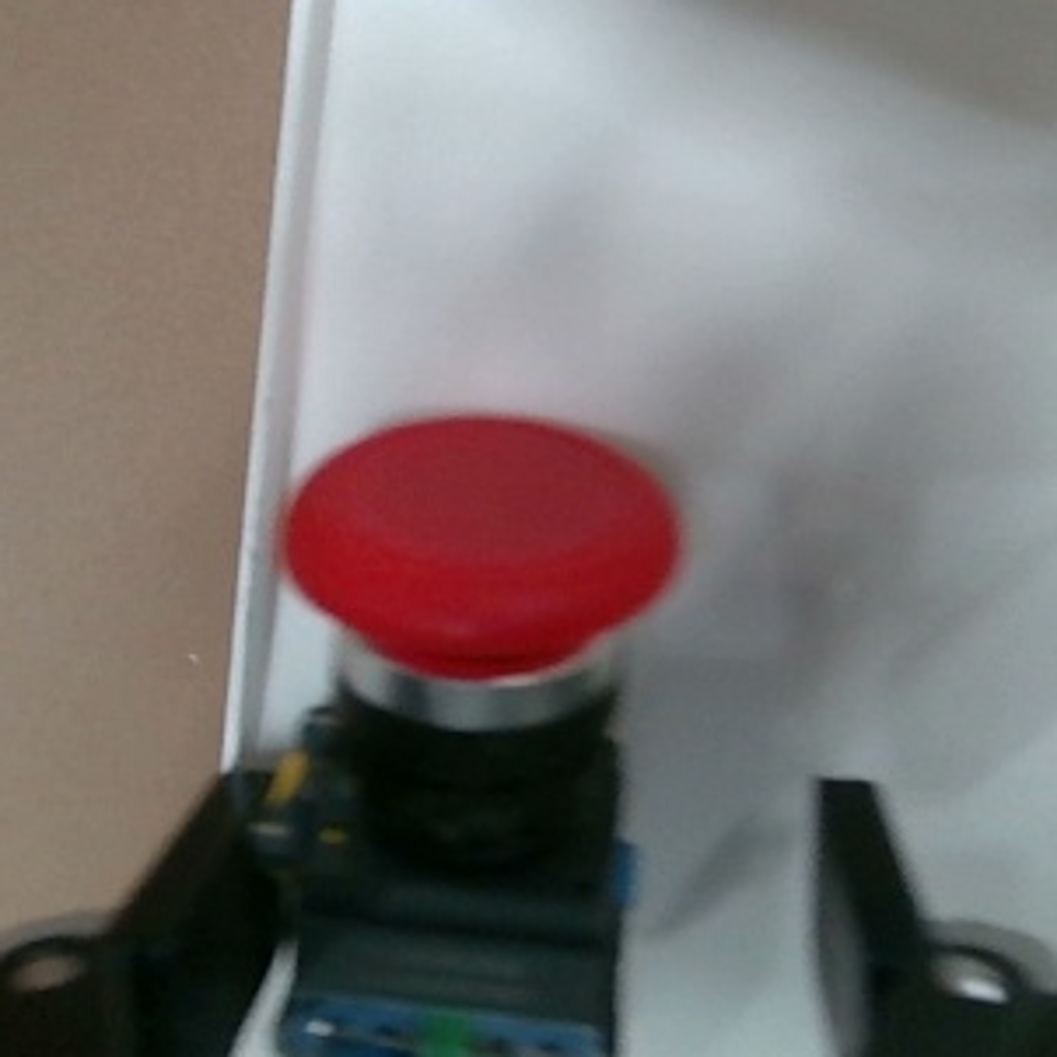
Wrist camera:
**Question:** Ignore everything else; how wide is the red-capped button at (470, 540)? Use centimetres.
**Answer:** It's about 3.9 centimetres across.

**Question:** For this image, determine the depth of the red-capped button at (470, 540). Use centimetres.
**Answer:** The depth is 13.1 centimetres.

